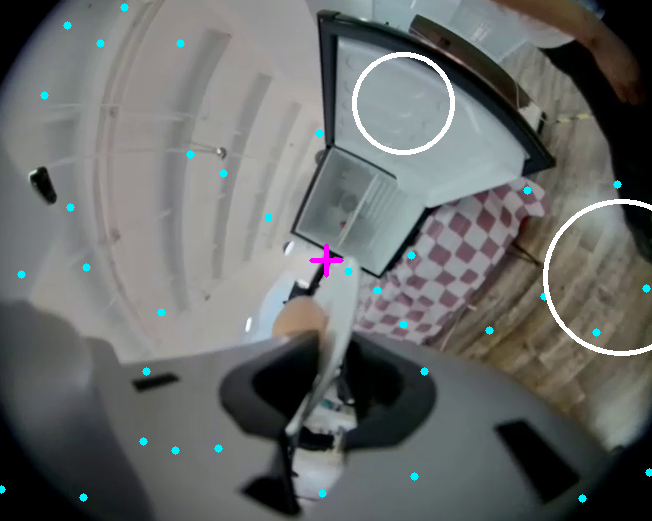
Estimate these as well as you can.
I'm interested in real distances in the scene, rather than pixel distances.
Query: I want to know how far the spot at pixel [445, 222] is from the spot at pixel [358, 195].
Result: approx. 42.3 cm
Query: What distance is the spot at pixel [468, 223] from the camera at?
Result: approx. 42.3 cm
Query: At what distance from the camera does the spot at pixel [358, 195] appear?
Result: approx. 74.4 cm
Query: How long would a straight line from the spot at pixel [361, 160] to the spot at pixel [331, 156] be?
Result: approx. 11.4 cm
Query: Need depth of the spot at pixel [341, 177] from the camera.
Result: approx. 72.0 cm
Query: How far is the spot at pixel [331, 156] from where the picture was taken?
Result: approx. 53.1 cm
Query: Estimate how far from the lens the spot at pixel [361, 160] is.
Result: approx. 50.1 cm
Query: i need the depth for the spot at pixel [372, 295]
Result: approx. 74.3 cm
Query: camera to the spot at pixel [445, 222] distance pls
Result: approx. 44.6 cm
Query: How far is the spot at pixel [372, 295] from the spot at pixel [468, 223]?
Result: approx. 49.7 cm
